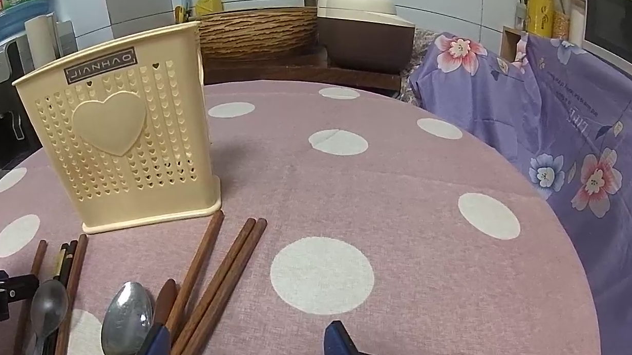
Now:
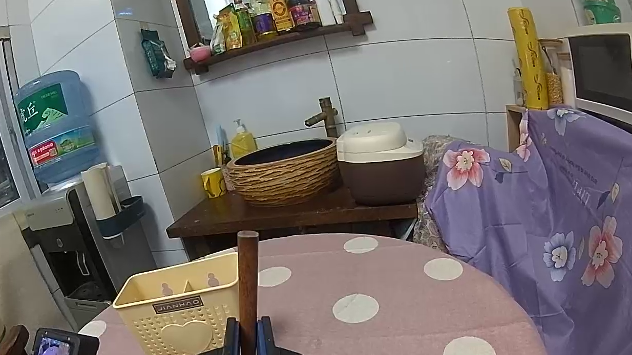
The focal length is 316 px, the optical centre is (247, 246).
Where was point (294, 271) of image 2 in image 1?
[259, 106]
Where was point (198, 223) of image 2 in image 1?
hidden
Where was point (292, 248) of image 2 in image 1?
[257, 88]
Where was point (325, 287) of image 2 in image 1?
[298, 120]
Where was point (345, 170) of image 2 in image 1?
[325, 27]
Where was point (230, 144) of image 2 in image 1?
[194, 5]
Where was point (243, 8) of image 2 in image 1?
out of view
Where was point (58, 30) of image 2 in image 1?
out of view
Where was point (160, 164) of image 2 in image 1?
[114, 17]
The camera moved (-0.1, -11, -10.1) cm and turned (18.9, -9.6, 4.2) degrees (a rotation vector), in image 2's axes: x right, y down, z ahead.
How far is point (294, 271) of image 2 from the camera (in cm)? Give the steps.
In image 1: (259, 106)
Lens distortion: too large to triangulate
Depth ≈ 59.2 cm
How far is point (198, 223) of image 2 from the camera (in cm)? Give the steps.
In image 1: hidden, so can't triangulate
Depth ≈ 101.8 cm
